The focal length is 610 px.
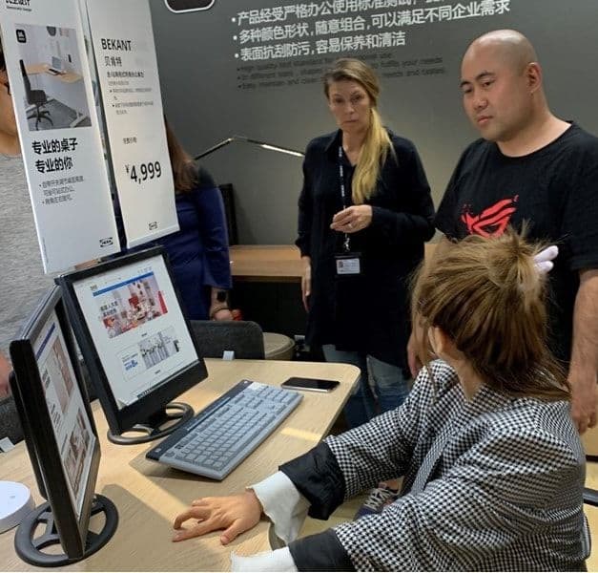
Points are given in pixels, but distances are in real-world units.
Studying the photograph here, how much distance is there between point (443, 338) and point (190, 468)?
0.57 meters

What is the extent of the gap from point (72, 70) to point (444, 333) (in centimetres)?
125

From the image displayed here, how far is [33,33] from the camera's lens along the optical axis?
1.50 m

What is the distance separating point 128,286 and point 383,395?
1.33m

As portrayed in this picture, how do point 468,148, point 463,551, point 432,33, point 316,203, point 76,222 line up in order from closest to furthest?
point 463,551
point 76,222
point 468,148
point 316,203
point 432,33

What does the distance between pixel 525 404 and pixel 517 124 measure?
0.97m

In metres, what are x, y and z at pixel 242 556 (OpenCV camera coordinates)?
(-0.09, 0.44, 0.98)

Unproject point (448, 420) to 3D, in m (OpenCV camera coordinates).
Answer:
(0.28, 0.25, 1.13)

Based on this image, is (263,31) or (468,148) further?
(263,31)

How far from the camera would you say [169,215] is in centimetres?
214

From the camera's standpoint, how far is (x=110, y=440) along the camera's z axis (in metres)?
1.39

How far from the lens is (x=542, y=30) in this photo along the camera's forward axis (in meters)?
3.08

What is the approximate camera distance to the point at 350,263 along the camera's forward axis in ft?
7.38

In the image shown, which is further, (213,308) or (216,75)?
(216,75)

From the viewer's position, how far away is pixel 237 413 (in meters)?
1.44

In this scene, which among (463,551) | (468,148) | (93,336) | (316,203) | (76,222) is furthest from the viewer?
(316,203)

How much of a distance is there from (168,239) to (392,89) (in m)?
1.77

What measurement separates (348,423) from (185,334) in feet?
4.40

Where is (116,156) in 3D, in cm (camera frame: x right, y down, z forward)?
(-56, -40, 186)

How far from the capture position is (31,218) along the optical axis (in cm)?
168

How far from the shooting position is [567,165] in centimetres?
156

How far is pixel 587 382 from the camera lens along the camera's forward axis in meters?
1.57

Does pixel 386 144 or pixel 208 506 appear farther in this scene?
pixel 386 144
